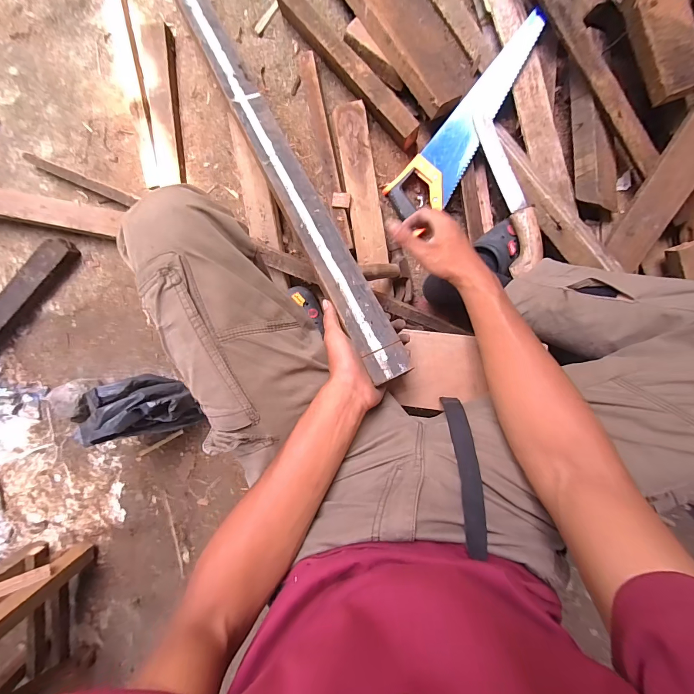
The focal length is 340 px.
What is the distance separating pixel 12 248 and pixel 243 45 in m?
0.724

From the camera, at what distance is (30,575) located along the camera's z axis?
2.619 ft

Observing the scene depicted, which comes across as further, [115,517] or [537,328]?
[115,517]

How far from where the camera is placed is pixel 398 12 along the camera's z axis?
24.77 inches

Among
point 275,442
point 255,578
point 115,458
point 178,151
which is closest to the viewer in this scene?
point 255,578

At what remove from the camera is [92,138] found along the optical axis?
30.45 inches

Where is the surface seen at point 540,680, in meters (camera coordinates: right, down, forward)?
(0.103, 0.177, 0.189)

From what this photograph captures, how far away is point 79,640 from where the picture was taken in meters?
0.933

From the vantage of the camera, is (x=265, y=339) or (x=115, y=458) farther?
(x=115, y=458)

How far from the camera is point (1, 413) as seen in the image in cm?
87.7

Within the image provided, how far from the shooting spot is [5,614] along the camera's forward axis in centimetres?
73.2

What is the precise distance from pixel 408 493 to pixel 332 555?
93 millimetres

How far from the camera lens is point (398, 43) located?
612 millimetres

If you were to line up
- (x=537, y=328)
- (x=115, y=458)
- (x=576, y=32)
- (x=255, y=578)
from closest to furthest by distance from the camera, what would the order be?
(x=255, y=578)
(x=537, y=328)
(x=576, y=32)
(x=115, y=458)

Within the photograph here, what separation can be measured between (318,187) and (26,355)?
835mm

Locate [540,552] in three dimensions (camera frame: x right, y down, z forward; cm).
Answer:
(18.6, 19.5, 33.3)

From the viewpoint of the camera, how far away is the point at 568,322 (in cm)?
45.8

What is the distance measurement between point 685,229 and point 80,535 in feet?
4.978

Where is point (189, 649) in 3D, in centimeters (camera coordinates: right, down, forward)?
(-11.8, 22.6, 26.7)

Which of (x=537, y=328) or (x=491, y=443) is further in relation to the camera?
(x=537, y=328)

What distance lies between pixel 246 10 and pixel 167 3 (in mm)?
182

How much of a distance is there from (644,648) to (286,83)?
94.4cm

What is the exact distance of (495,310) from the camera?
39.9 cm
